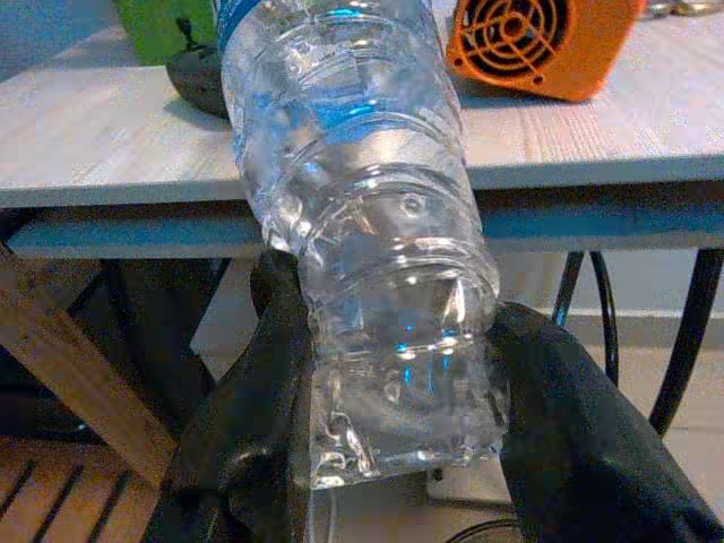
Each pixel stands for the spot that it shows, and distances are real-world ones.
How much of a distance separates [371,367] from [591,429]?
0.043m

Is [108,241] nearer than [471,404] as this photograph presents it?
No

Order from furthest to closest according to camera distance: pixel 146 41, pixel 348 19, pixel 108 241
1. pixel 146 41
2. pixel 108 241
3. pixel 348 19

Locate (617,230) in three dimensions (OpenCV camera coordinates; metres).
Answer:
(0.151, -0.026, 0.274)

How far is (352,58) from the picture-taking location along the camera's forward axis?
0.108 meters

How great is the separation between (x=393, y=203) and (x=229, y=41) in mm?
64

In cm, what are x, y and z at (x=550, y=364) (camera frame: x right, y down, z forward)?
(2.9, 1.4, 7.1)

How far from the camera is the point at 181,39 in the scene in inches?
15.37

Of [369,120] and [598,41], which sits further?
[598,41]

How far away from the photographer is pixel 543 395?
68 millimetres

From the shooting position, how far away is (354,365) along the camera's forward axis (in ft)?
0.305

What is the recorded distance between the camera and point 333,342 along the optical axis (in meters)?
0.093

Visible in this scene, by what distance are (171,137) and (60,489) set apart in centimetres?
71.0

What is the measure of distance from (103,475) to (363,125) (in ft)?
2.738

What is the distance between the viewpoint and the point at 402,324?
90mm

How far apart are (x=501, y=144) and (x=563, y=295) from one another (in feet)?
1.787

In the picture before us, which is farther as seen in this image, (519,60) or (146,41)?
(146,41)

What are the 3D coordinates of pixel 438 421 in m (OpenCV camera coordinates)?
(0.014, 0.029, 0.090)

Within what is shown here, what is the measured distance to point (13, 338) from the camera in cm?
43.7

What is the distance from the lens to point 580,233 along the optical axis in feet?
0.904

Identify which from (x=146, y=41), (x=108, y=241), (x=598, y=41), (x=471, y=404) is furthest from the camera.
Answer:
(x=146, y=41)

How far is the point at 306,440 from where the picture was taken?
0.078 metres

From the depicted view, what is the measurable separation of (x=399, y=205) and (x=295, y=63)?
45 mm
